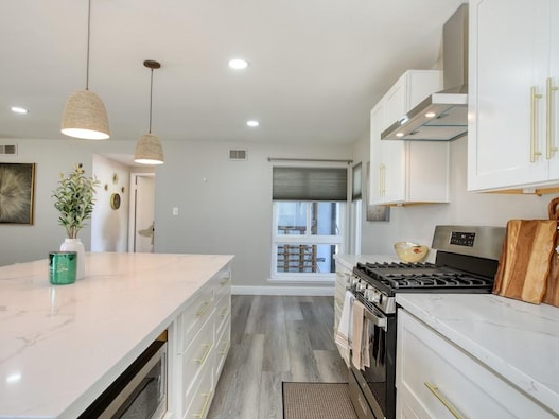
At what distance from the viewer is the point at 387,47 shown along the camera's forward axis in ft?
6.90

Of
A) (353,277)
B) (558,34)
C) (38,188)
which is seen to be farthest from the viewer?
(38,188)

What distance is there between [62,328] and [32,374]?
11.2 inches

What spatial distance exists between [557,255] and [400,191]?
1.06 m

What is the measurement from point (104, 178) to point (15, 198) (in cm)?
133

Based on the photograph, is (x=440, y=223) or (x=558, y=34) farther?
(x=440, y=223)

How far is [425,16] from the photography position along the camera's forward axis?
178 centimetres

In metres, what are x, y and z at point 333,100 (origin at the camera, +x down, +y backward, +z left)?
(-1.11, -3.10, -0.55)

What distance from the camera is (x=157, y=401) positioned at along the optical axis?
1108 mm

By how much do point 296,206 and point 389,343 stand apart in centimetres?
385

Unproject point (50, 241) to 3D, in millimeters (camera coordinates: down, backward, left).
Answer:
(522, -5008, 3758)

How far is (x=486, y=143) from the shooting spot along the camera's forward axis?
133 cm

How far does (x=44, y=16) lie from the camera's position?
1.85 meters

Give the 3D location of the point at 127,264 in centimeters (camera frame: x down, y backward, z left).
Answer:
(38, -208, 103)

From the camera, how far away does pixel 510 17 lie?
121 centimetres

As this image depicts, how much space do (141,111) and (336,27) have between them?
2598mm

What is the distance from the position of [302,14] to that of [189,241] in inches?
156

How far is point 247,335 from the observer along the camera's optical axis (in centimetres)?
324

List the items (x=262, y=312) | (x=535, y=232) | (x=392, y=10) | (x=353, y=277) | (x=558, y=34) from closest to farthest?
1. (x=558, y=34)
2. (x=535, y=232)
3. (x=392, y=10)
4. (x=353, y=277)
5. (x=262, y=312)

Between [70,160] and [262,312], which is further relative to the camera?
[70,160]

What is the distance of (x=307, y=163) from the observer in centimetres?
508

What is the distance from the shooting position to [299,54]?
222cm

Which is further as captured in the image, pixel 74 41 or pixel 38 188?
pixel 38 188
